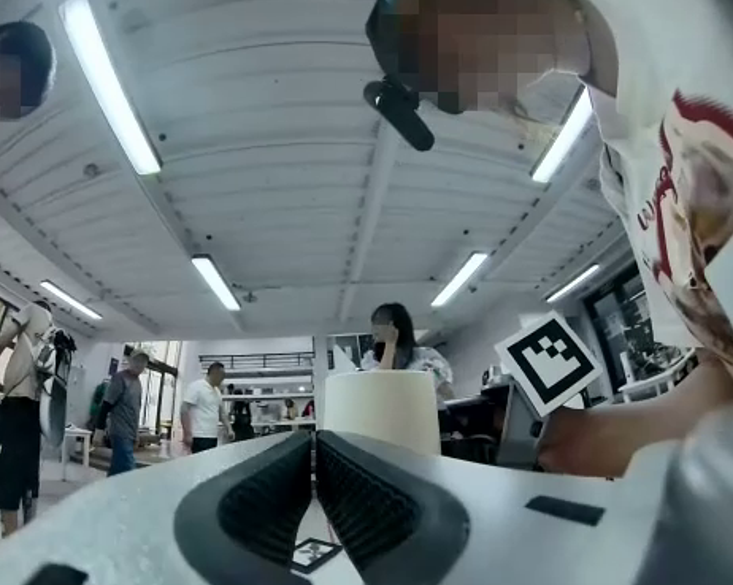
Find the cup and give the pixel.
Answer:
(381, 411)

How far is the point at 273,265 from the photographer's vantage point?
2.922 meters

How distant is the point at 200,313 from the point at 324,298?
2.280 meters

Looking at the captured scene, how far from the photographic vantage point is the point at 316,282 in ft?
11.414

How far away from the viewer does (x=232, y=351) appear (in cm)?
494.3

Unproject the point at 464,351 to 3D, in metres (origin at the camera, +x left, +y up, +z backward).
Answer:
(-2.282, -1.312, -5.436)

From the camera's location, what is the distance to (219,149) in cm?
152.1

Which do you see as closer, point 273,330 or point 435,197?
point 435,197

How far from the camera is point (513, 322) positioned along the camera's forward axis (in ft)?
14.774

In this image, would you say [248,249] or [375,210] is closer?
[375,210]

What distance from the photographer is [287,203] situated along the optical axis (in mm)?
2174

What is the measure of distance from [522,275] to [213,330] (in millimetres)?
5955

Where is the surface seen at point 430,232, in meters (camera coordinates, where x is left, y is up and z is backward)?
(-0.782, 0.726, -2.920)

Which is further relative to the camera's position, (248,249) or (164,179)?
(248,249)

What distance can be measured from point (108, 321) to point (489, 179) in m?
6.481

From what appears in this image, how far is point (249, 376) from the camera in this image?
3664 mm

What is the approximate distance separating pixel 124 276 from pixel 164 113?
2.521 metres

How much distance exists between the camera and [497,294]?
459.6 centimetres
